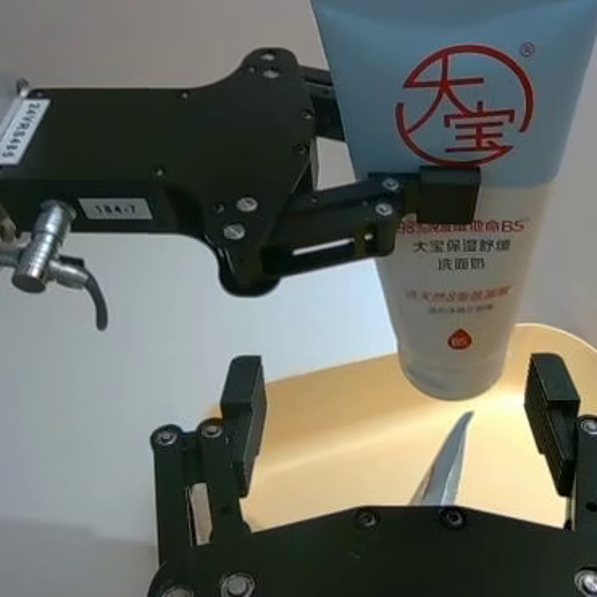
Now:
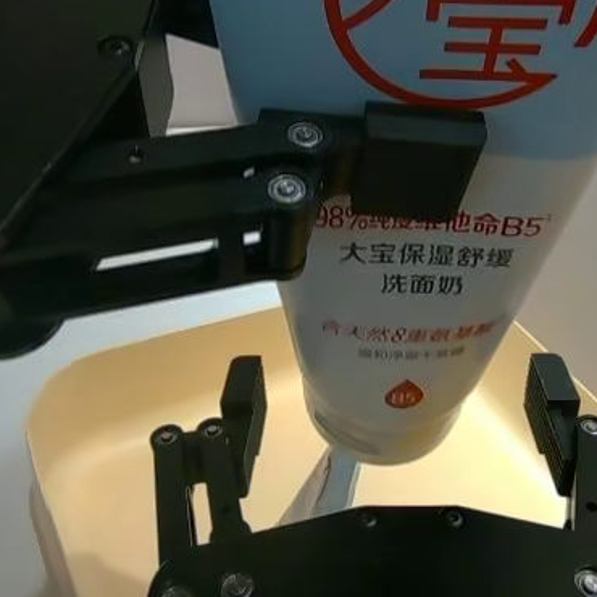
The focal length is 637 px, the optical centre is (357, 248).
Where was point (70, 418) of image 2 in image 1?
hidden
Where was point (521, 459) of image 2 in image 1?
out of view
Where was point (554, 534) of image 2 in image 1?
on the gripper
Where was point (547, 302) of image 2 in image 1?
out of view
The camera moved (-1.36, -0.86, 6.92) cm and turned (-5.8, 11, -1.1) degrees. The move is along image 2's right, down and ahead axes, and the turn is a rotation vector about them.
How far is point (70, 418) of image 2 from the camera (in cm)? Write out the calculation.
Match in image 1: hidden, so can't triangulate
Depth by eye ≈ 36.4 cm
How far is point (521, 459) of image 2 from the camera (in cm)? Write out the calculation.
Match in image 1: out of view, so can't triangulate
Depth by eye ≈ 48.5 cm
